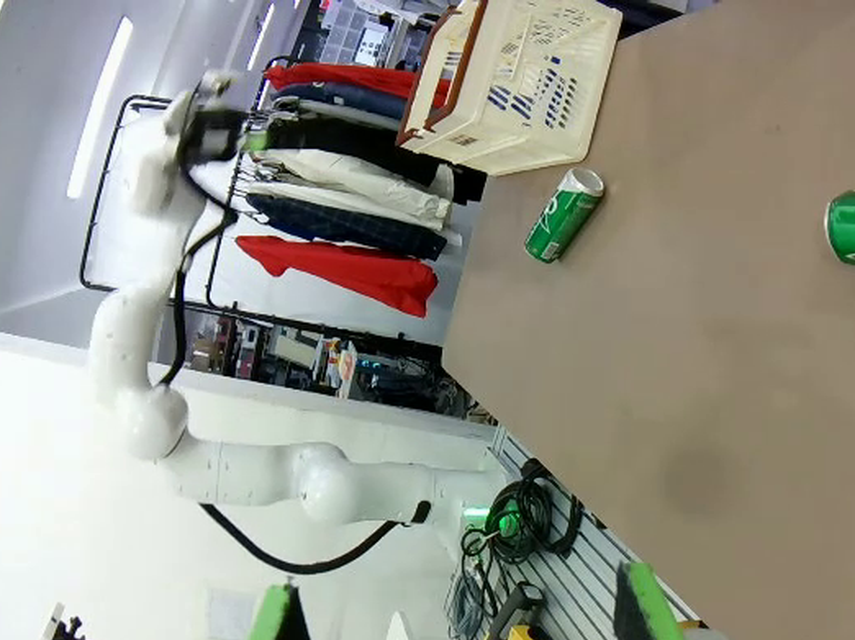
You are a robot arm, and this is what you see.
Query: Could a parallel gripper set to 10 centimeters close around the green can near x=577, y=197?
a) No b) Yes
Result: b)
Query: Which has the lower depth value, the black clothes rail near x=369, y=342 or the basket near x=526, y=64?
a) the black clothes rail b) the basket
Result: b)
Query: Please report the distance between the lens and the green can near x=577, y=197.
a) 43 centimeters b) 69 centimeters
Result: b)
